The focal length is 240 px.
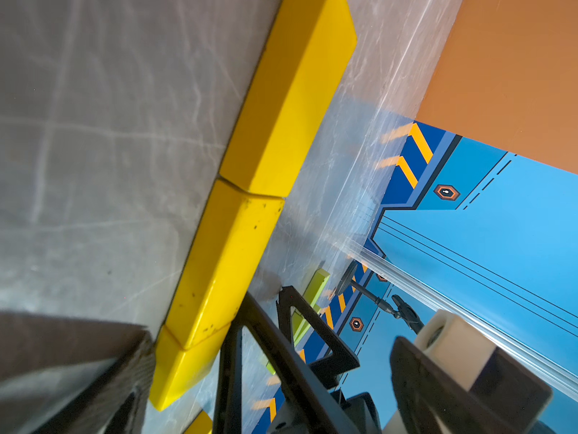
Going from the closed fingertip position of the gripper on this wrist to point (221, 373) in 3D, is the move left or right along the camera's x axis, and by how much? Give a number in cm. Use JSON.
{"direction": "left", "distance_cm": 2.8}

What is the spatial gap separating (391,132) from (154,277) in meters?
0.307

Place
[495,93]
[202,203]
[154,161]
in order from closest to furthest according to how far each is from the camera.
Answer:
[154,161]
[202,203]
[495,93]

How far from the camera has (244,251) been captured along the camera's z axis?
0.297 ft

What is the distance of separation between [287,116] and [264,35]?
22 millimetres

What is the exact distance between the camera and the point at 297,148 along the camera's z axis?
0.285 ft

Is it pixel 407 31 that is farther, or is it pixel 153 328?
pixel 407 31

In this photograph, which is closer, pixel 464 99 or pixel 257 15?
pixel 257 15

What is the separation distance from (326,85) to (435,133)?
44.2cm

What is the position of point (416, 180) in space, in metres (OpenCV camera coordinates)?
(0.274, -0.075, 0.546)

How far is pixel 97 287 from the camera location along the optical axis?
0.203 ft

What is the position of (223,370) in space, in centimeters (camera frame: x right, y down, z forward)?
(-3.3, 7.2, 12.0)

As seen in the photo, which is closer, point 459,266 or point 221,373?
point 221,373

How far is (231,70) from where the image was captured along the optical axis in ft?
0.215

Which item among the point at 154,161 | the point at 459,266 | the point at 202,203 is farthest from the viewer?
the point at 459,266

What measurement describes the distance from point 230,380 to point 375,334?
833 mm

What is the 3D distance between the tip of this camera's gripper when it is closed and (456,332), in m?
0.101

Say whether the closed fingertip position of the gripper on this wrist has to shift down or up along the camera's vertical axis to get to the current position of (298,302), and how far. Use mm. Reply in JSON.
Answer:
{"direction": "down", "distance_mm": 23}

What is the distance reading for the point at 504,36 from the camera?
0.302 metres

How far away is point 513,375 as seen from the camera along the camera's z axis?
0.124 m

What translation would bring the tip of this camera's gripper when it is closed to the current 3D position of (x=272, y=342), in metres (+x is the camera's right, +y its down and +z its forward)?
(-0.003, 0.010, 0.026)

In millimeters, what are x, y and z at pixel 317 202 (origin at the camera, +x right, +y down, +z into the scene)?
(20, -11, 186)

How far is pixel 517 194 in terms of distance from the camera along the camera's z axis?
1.443ft

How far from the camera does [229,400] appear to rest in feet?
0.373

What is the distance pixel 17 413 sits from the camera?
5.9 centimetres

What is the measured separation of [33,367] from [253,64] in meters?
0.095

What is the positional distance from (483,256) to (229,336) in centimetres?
67.7
